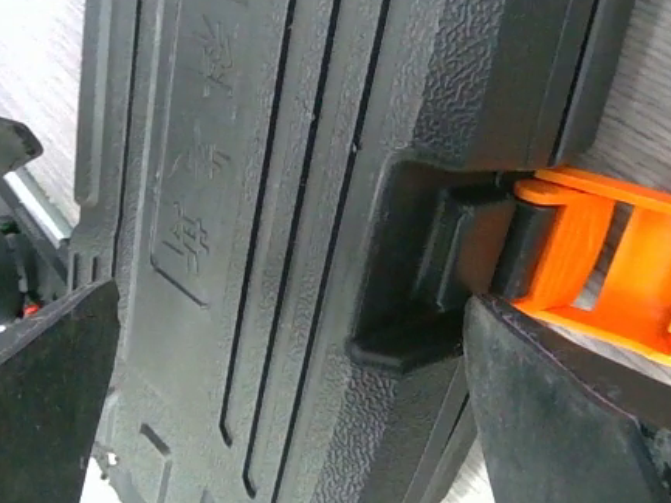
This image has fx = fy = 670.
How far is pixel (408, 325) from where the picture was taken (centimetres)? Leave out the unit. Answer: 15.1
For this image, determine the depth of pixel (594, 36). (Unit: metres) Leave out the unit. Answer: 0.135
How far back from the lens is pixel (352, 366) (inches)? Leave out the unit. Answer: 5.7
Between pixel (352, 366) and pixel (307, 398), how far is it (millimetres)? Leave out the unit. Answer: 19
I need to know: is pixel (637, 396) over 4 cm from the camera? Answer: yes
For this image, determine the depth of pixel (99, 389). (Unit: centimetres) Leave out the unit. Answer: 13.8
